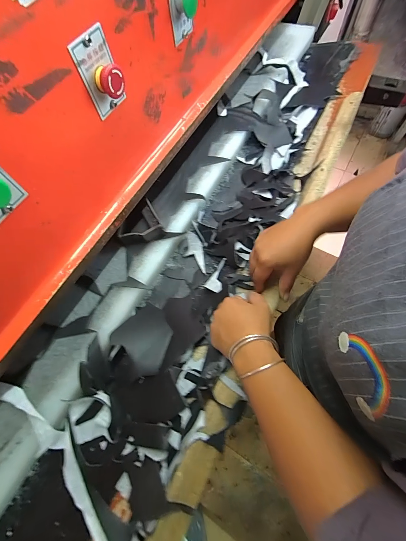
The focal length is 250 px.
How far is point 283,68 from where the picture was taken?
0.705 metres

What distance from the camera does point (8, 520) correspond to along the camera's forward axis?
363mm

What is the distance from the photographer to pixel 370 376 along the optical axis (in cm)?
18.1

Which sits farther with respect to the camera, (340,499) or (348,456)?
(348,456)

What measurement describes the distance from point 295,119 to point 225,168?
0.251m

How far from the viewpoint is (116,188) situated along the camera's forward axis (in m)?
0.465

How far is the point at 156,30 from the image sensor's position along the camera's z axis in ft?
1.292

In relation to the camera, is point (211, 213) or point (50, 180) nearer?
point (50, 180)

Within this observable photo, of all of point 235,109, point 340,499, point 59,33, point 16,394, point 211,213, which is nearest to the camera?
point 340,499

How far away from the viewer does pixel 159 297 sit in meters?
0.497

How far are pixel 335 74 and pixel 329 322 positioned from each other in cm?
78.0

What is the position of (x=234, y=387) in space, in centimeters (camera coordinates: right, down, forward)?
(4.6, 17.1, 36.3)

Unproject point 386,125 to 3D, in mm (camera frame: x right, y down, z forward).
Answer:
(1300, -1029, 1767)

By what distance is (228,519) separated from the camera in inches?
38.27

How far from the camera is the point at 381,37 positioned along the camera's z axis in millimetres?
1526

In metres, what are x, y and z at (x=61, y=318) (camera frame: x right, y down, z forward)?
(-0.257, 0.087, 0.452)

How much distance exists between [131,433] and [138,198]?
0.401 meters

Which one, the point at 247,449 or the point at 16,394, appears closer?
the point at 16,394

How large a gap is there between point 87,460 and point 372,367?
424 mm

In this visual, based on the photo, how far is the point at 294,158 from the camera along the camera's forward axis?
0.586 meters

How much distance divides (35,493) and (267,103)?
0.933 m

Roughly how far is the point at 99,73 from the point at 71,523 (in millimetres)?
624

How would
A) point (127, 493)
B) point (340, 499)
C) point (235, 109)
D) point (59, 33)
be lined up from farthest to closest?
1. point (235, 109)
2. point (127, 493)
3. point (59, 33)
4. point (340, 499)
